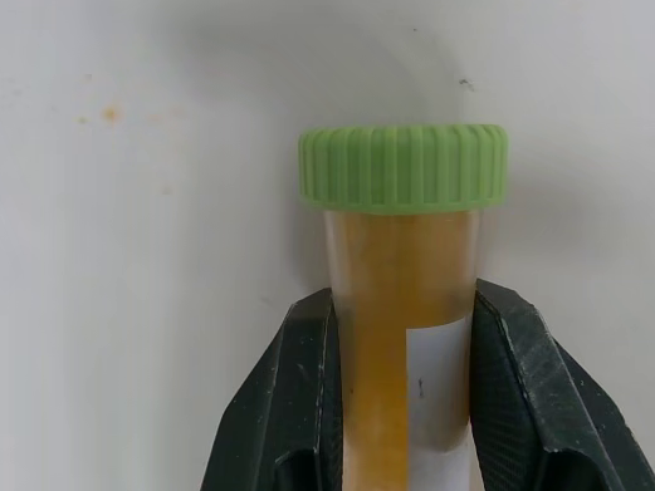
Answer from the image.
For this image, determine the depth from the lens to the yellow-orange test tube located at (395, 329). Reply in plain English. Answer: 78 mm, roughly.
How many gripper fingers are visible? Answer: Two gripper fingers are visible.
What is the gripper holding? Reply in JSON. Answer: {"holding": "capped tube with yellow-orange contents"}
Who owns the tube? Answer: The photo doesn't show who owns the tube, so I can't tell.
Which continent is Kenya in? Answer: Kenya is in Africa.
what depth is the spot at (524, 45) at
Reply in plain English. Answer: It's about 90 mm away.
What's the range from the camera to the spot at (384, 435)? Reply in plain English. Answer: The depth is 82 mm.
